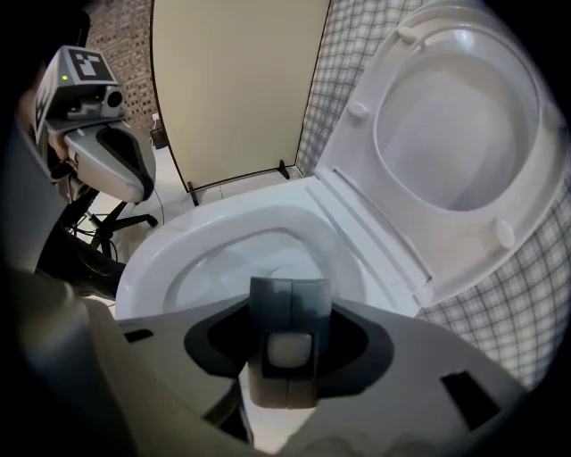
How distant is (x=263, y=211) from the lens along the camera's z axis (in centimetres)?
26.3

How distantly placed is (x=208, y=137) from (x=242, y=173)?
350 millimetres

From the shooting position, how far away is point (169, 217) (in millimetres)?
698

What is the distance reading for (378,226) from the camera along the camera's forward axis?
0.724 ft

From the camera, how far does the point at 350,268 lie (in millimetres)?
227

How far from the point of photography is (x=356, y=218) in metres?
0.242

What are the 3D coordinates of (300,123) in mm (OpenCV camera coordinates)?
(106, -753, 844)

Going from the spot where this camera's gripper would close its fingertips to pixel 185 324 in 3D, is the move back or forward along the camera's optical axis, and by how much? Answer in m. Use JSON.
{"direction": "back", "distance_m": 0.060}

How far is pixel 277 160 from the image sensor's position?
1.007 meters

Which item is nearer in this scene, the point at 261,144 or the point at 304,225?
the point at 304,225

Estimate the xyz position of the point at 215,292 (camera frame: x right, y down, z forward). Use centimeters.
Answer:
(-17.7, 16.7, 29.8)

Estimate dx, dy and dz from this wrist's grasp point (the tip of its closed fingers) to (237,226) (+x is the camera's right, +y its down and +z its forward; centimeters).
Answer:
(-8.8, -5.3, 15.1)

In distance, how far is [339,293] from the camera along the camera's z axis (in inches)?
10.13

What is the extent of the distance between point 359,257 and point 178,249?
12.45 inches

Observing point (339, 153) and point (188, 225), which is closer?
point (188, 225)

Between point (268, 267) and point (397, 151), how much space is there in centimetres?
40.6

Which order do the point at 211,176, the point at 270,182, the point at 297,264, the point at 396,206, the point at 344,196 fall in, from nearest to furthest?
1. the point at 396,206
2. the point at 344,196
3. the point at 297,264
4. the point at 211,176
5. the point at 270,182

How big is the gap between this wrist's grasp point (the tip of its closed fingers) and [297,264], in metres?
0.258

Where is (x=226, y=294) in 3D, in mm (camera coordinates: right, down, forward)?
(-153, 176, 308)

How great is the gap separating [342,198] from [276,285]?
24.2 centimetres

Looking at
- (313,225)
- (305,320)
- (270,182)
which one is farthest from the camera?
(270,182)

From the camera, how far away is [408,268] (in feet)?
0.578

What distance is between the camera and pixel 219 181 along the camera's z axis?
0.882 m

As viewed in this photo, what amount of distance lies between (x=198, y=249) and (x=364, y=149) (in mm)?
370

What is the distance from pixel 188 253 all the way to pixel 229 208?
0.381 feet

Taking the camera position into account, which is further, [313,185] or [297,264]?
[297,264]

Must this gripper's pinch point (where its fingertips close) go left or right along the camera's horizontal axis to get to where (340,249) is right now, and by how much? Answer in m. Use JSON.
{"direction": "right", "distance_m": 0.113}
